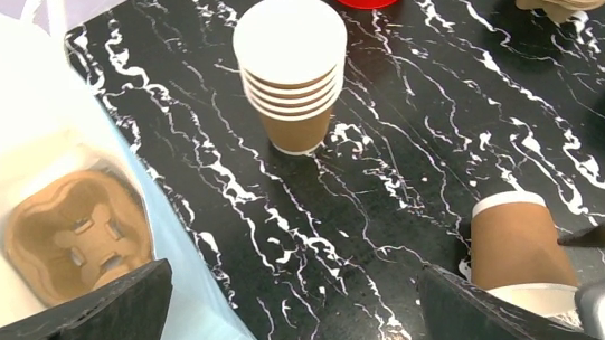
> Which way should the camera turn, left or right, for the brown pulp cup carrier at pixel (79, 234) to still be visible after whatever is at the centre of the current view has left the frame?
left
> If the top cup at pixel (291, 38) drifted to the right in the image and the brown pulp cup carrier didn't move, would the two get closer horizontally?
no
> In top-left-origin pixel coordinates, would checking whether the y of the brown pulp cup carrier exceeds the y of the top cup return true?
yes
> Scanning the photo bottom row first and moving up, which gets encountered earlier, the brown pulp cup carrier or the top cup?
the brown pulp cup carrier
